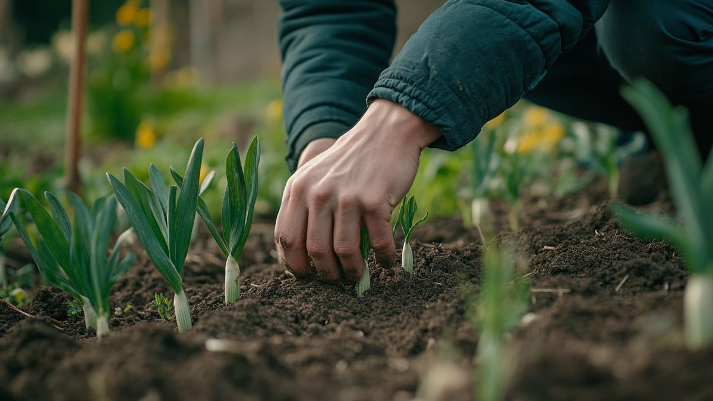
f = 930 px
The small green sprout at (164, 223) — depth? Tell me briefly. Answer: Somewhere near 678 mm.
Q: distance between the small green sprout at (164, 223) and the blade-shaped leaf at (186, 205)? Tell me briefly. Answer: Around 24 mm, point to point.
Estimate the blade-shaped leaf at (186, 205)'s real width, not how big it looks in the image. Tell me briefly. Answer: I'd put it at 14 mm.
